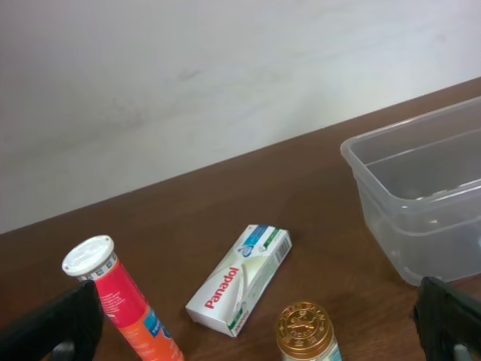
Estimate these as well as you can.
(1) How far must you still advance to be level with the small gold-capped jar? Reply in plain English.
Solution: About 7.7 cm along the axis.
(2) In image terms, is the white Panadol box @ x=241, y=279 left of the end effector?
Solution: yes
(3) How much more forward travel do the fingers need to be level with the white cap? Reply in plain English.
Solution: About 8.9 cm, forward only.
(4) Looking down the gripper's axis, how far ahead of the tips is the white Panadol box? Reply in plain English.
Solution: Roughly 16.2 cm ahead of the tips.
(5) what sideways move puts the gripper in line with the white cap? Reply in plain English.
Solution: About 10.6 cm to the left, I think.
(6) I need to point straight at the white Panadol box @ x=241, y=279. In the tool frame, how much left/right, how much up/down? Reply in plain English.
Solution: Move the gripper 1.9 cm to the left and 14.5 cm down.
